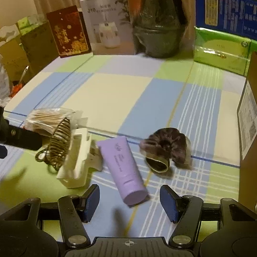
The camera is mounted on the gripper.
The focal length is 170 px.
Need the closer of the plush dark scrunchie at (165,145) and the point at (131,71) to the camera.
Out of the plush dark scrunchie at (165,145) and the point at (131,71), closest to the camera is the plush dark scrunchie at (165,145).
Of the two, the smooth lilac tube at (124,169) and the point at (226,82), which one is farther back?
Given the smooth lilac tube at (124,169) and the point at (226,82), the farther one from the lens is the point at (226,82).
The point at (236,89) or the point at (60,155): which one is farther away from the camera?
Out of the point at (236,89) and the point at (60,155), the one further from the camera is the point at (236,89).
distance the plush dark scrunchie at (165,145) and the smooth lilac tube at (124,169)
The distance of the plush dark scrunchie at (165,145) from the smooth lilac tube at (124,169) is about 56 mm.
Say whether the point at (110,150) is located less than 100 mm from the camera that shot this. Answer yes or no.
no
